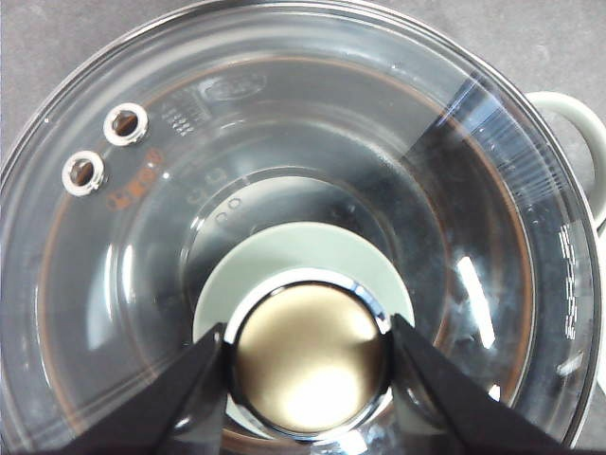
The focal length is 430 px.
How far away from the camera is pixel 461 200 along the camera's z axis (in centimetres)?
21.7

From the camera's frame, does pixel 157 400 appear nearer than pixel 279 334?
Yes

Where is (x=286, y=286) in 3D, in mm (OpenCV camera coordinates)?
(-8, 16, 112)

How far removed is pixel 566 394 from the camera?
176mm

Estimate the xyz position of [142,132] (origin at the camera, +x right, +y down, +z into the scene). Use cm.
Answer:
(-6.3, -3.5, 15.9)

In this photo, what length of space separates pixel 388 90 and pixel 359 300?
11.0cm

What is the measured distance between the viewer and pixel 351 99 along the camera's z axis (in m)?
0.196

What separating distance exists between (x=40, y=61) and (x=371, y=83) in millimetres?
244

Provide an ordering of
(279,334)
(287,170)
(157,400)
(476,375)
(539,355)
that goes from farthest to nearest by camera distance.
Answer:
1. (287,170)
2. (476,375)
3. (539,355)
4. (279,334)
5. (157,400)

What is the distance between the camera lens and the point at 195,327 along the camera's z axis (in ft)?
0.444

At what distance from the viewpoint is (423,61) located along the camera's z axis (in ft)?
0.565

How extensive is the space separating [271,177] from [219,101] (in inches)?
3.10

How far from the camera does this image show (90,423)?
0.603 feet

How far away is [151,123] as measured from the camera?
0.169 metres

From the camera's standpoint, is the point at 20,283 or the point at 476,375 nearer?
the point at 20,283

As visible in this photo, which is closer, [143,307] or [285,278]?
[285,278]

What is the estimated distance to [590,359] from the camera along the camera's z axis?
0.172 meters

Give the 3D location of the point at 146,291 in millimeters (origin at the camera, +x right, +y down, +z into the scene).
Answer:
(-89, 34, 228)

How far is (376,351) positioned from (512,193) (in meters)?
0.115

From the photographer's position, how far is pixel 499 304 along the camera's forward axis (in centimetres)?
20.5

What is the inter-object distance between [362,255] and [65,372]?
138 mm

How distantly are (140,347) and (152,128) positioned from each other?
0.116m

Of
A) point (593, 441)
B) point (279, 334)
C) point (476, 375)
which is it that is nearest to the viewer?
point (279, 334)
